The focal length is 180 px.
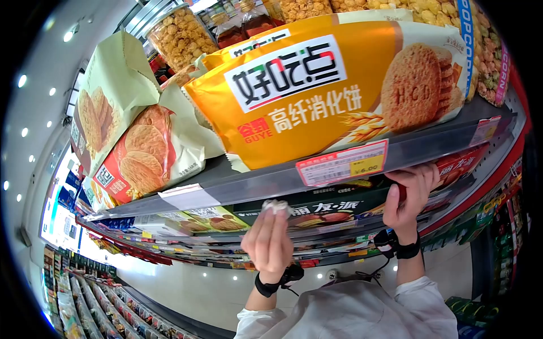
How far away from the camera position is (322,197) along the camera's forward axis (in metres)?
0.213

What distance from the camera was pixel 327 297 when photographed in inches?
14.14

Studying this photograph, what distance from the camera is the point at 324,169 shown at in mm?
129

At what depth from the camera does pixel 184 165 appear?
0.563ft

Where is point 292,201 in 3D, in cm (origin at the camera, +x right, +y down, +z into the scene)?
(2.8, 3.6, 21.9)

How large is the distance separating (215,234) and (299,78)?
1.194ft

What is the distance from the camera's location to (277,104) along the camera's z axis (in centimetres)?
9.4

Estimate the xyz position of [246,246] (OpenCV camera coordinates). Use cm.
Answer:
(-3.2, 9.5, 21.1)

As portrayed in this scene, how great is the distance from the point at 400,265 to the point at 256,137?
0.369 meters

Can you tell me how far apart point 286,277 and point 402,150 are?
1.011ft

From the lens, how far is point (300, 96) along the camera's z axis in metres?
0.090

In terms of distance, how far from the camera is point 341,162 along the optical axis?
12.1 centimetres

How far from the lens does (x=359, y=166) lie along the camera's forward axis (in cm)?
12.5

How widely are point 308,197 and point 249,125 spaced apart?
5.51 inches

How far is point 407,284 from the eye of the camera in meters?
0.215

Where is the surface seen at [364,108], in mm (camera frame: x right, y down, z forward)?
(59, -41, 93)
